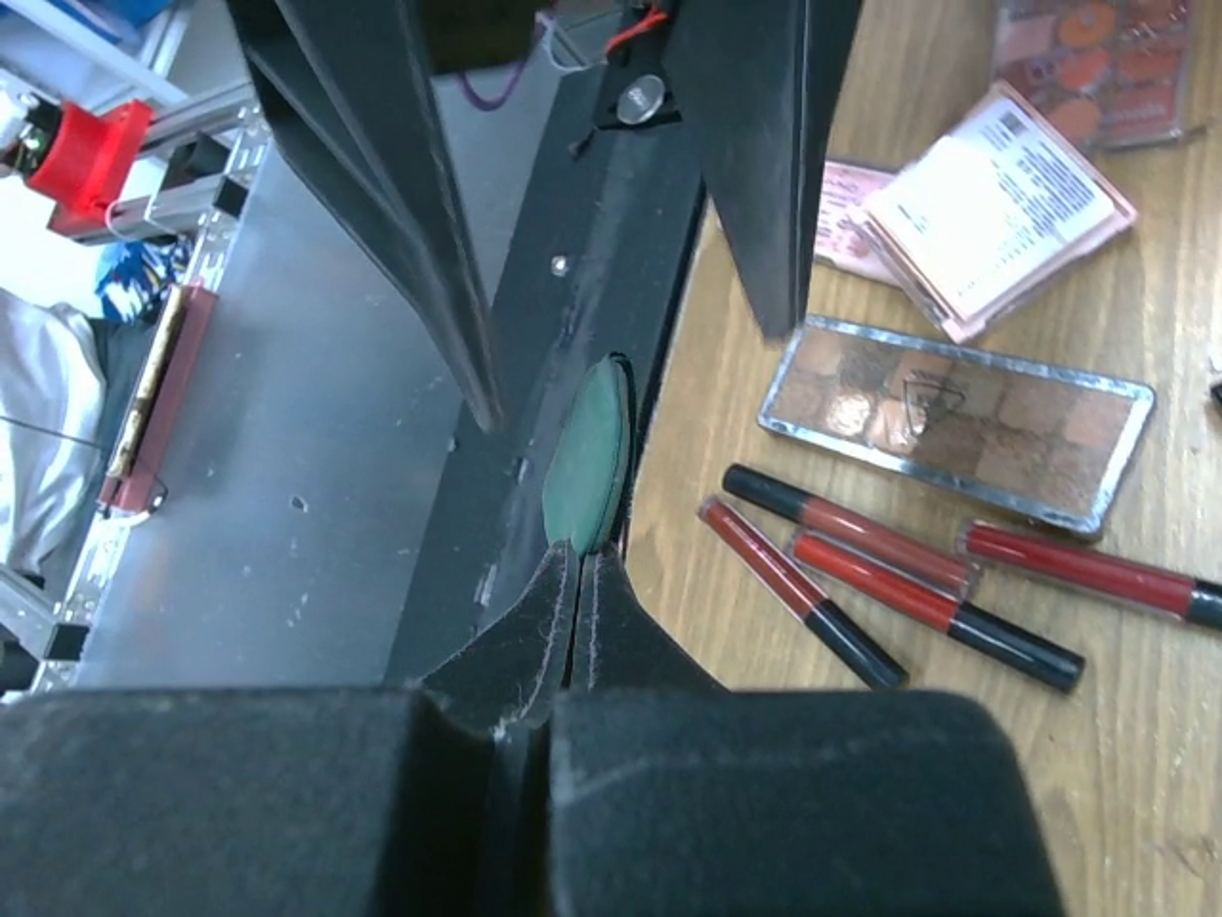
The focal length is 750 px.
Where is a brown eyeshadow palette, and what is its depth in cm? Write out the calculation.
Position in the image: (1028, 438)
Edges: (786, 350), (1127, 465)
Apparent size = sqrt((1127 - 786)**2 + (465 - 350)**2) = 360 px
Real size ~ 12.7 cm
Distance = focal length * real size / apparent size = 750 * 12.7 / 360 = 26.5 cm
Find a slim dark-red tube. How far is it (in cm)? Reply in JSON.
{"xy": [1152, 587], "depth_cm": 21.8}
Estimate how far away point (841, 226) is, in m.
0.312
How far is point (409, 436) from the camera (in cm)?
45.3
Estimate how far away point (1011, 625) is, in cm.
23.8
